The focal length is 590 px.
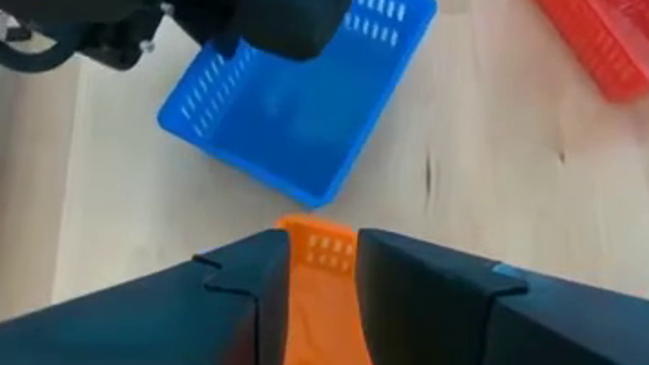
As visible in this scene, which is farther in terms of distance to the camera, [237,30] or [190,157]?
[190,157]

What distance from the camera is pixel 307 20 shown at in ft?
0.848

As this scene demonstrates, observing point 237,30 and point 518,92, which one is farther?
point 518,92

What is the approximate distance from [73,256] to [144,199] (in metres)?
0.057

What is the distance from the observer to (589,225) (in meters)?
0.403

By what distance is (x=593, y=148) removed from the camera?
42.1 cm

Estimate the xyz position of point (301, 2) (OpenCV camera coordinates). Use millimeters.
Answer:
(-11, -80, 258)

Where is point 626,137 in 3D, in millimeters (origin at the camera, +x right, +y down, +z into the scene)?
(207, -31, 425)

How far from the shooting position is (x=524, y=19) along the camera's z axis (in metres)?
0.452

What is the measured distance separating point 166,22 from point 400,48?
172mm

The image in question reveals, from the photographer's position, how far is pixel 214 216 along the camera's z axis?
1.252 feet

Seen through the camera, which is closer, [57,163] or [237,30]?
[237,30]

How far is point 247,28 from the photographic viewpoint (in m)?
0.274

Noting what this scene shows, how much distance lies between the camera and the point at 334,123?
40.8 centimetres

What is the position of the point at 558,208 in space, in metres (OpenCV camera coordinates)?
(0.152, 0.017, 0.404)

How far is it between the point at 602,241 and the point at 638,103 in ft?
0.359

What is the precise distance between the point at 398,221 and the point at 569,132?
14.0 cm

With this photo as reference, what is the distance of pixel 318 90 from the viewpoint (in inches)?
16.37

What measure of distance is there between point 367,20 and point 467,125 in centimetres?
10.1

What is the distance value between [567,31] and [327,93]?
0.591 ft

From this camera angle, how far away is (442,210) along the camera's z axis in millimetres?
397
